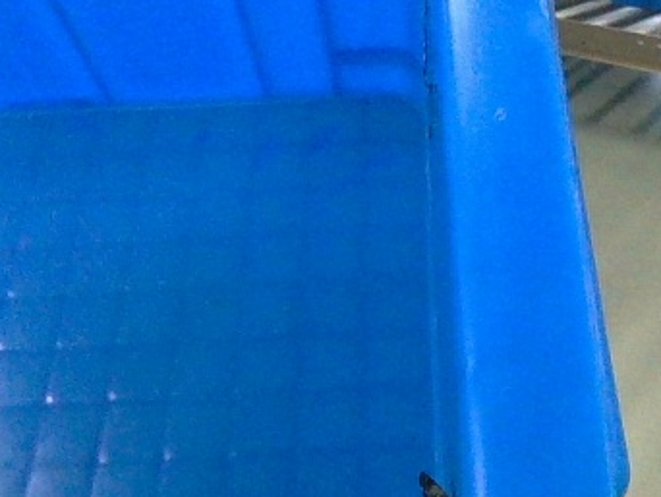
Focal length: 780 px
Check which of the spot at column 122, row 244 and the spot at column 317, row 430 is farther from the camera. spot at column 122, row 244
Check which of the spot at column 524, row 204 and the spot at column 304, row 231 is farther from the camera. spot at column 304, row 231
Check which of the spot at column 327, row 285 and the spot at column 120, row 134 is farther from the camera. spot at column 120, row 134
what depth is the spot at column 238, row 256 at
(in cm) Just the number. 28.9
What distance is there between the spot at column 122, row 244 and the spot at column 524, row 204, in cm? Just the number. 22.9
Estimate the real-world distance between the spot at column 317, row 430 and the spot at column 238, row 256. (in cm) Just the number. 7.4
